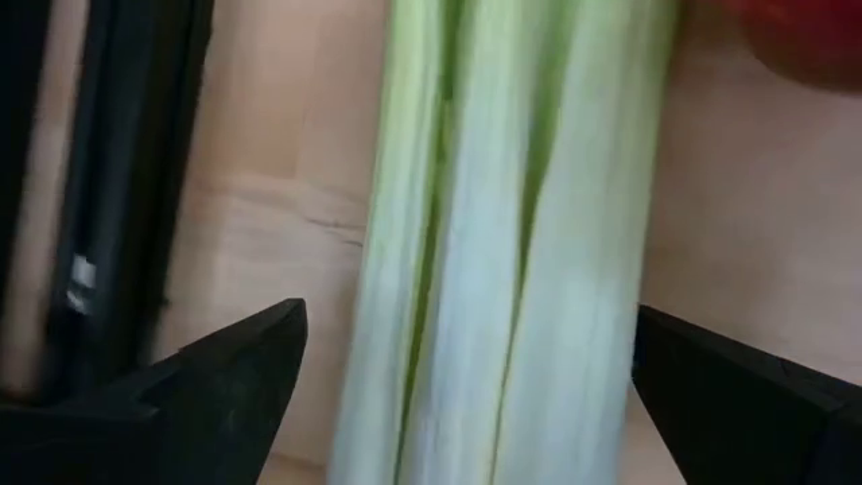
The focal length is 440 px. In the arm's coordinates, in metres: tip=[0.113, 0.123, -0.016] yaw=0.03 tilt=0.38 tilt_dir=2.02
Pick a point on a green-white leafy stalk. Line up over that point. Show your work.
Green-white leafy stalk: pixel (512, 229)
Where the gripper would land: (473, 322)
Gap right in the image ~ 0.010 m
Gap up in the image ~ 0.022 m
Image right, in the arm's axes = (cos(yaw), sin(yaw)) = (cos(0.03), sin(0.03)) = (1.000, 0.030)
Image up, in the arm's axes = (-sin(yaw), cos(yaw)) = (-0.030, 1.000)
Move = gap right * image right + gap up * image up = 0.010 * (1.000, 0.030) + 0.022 * (-0.030, 1.000) = (0.009, 0.022) m
Target = tip + move = (0.113, 0.123) + (0.009, 0.022) = (0.122, 0.145) m
Length of the move = sqrt(0.009**2 + 0.022**2) = 0.024 m
Lined up before moving (within 0.02 m)? 0.024 >= 0.02, so no
